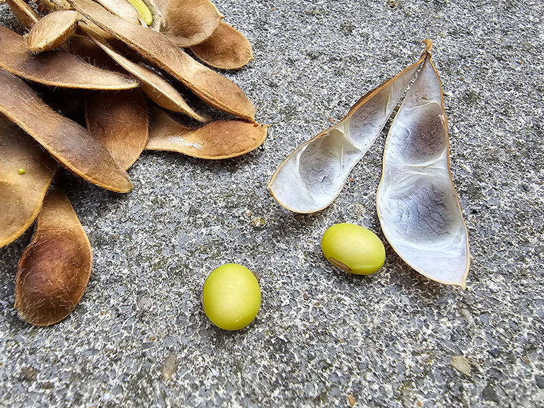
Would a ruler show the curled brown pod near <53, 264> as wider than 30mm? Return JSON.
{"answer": false}
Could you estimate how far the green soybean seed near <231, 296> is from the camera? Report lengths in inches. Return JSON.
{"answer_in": 4}
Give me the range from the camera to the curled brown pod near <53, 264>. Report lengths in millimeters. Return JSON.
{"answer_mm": 92}
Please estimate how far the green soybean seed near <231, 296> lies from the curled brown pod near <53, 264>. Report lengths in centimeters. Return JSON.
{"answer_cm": 3}
